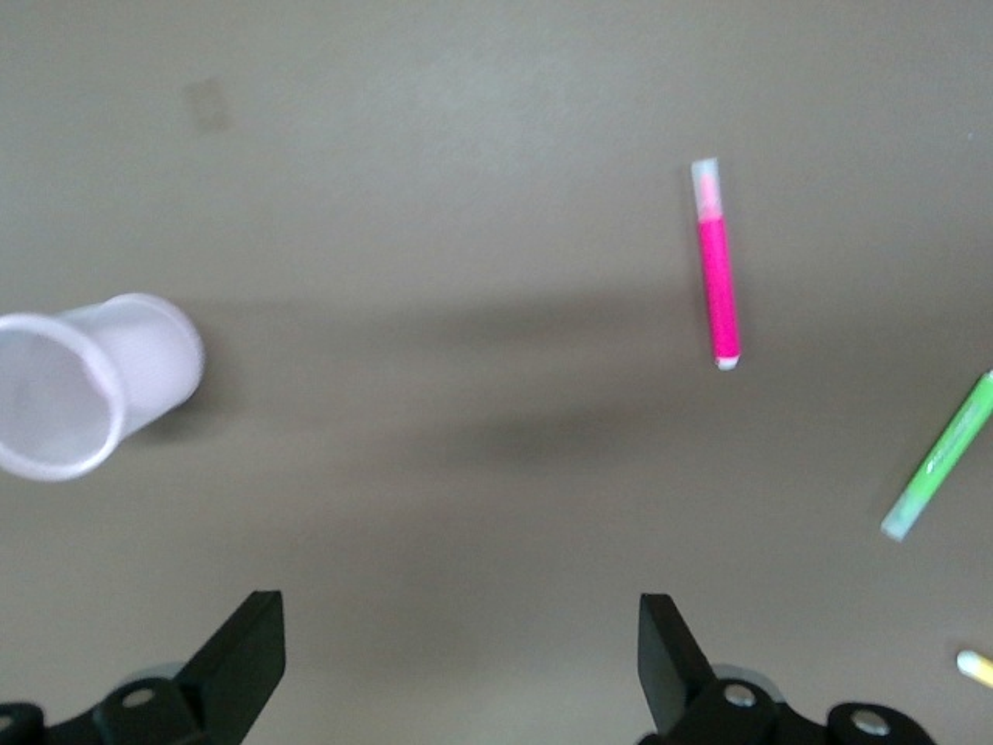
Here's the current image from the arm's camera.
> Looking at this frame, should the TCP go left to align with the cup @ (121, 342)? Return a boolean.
True
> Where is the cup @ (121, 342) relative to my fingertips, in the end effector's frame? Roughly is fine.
Go 21 centimetres to the left, 7 centimetres up and 18 centimetres forward.
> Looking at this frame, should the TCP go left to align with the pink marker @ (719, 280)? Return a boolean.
False
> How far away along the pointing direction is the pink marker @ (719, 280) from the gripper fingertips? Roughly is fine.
Around 22 centimetres to go.
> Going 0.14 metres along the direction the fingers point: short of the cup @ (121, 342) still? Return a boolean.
True
